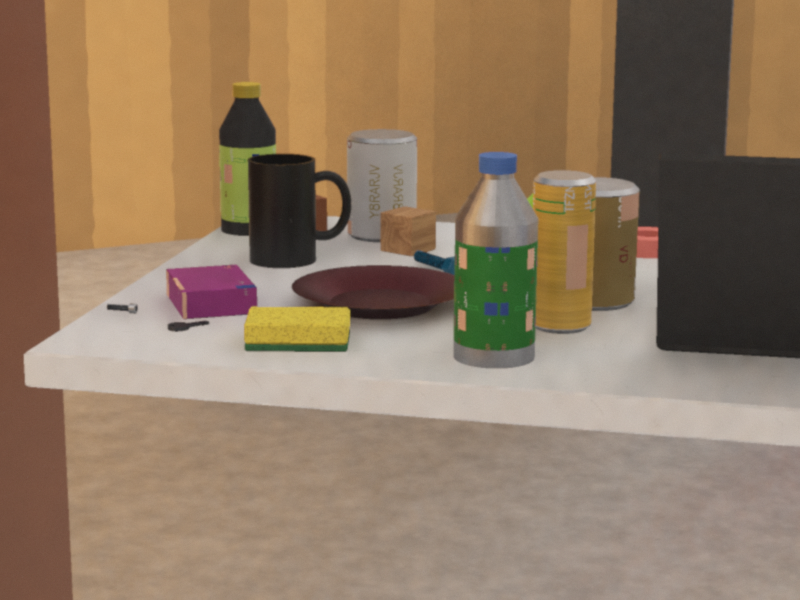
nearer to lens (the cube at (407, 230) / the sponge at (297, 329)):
The sponge
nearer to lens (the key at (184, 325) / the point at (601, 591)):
The key at (184, 325)
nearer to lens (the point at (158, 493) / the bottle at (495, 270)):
The bottle at (495, 270)
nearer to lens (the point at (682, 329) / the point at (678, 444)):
The point at (682, 329)
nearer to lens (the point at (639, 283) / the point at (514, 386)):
The point at (514, 386)
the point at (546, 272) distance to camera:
1.46 m
